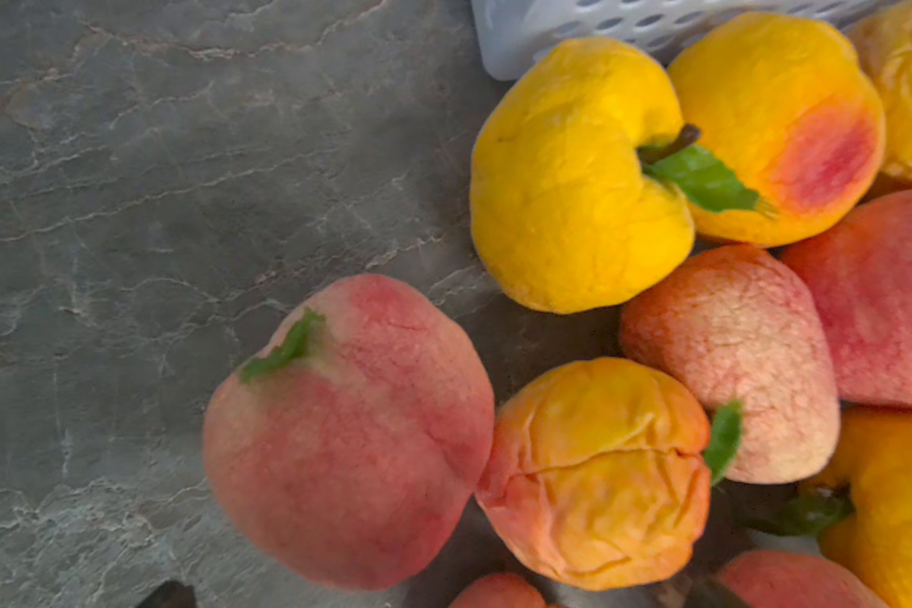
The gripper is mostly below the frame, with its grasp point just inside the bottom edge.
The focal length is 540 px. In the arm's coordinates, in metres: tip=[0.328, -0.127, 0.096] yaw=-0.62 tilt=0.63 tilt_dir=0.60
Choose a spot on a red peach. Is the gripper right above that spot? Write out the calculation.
Red peach: pixel (347, 441)
Going straight down, the gripper lands at: (405, 549)
Offset right in the image ≈ -0.015 m
Offset up in the image ≈ 0.024 m
Image right, in the arm's axes = (cos(yaw), sin(yaw)) = (cos(-0.62), sin(-0.62)) = (0.814, -0.581)
Image up, in the arm's axes = (-sin(yaw), cos(yaw)) = (0.581, 0.814)
Move = offset right × image right + offset up × image up = -0.015 × (0.814, -0.581) + 0.024 × (0.581, 0.814) = (0.002, 0.028) m
Target = tip + move = (0.328, -0.127) + (0.002, 0.028) = (0.330, -0.099) m
Distance to move = √(0.002² + 0.028²) = 0.028 m
Lined up (within 0.02 m)? 0.028 ≥ 0.02, so no
